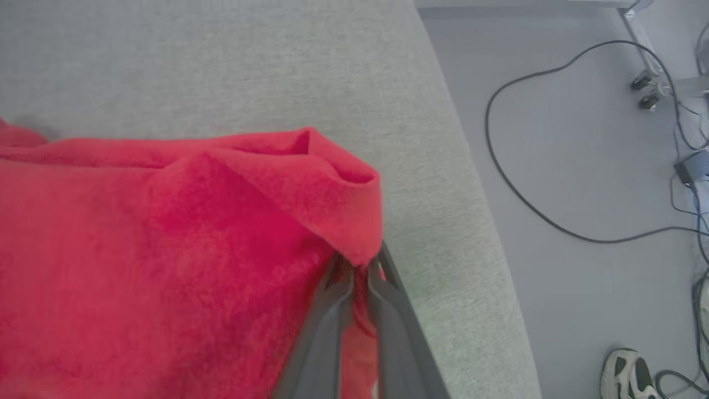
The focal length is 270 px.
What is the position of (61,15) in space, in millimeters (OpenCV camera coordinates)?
(-234, -146, 202)

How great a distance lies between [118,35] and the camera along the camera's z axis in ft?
0.665

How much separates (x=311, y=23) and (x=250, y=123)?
0.105m

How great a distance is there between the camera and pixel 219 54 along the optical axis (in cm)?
21.0

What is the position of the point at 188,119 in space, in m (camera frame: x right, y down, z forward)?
(-0.115, -0.055, 0.189)

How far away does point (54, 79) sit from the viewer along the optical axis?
0.602 feet

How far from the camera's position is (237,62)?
0.687ft

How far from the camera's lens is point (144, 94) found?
7.47 inches

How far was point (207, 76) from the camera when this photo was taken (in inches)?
7.94

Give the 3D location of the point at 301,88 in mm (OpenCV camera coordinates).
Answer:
(-40, -83, 208)

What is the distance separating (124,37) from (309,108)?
0.154 m

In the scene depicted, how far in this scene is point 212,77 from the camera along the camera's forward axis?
0.202 m

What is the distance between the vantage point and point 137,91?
0.622 ft

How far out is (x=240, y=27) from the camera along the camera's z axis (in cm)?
22.2
